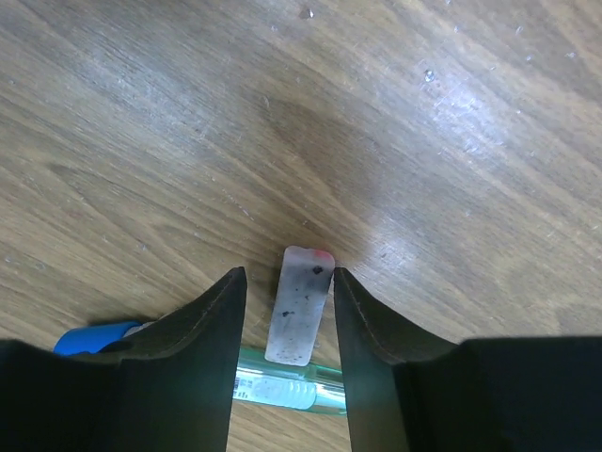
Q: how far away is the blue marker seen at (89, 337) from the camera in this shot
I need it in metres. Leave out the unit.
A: 0.157
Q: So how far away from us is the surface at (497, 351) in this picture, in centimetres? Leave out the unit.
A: 3.3
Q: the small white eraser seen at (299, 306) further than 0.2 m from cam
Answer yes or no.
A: no
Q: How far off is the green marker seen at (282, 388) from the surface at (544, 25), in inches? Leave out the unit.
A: 6.8
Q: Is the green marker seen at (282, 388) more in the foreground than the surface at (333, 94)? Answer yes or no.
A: no
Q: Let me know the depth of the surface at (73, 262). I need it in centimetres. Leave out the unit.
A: 15.9
